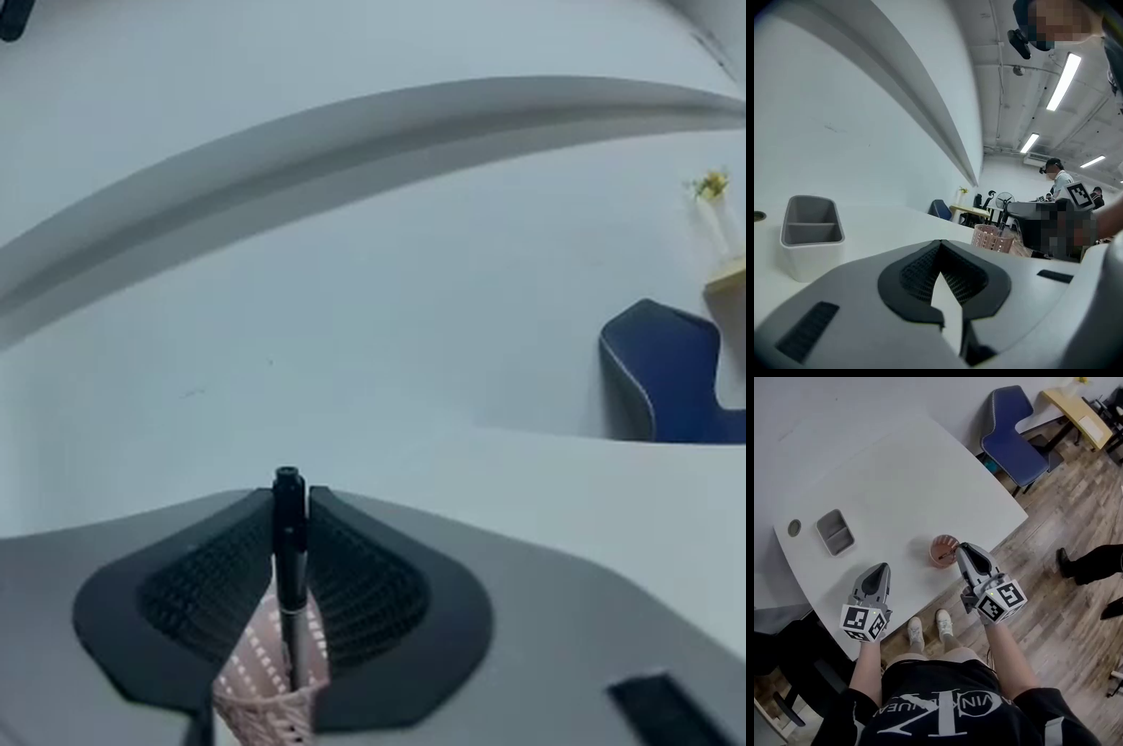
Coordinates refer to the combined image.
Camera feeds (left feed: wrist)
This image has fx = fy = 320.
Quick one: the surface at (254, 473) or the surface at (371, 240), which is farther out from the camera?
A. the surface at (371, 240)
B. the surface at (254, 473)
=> A
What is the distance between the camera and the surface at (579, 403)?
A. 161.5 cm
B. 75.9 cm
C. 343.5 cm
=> B
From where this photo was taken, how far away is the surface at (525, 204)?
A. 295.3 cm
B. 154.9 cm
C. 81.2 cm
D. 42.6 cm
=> C
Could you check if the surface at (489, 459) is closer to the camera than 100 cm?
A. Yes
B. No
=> A
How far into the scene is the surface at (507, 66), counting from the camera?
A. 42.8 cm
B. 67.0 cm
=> B
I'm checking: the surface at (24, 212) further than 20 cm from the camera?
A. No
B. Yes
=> B
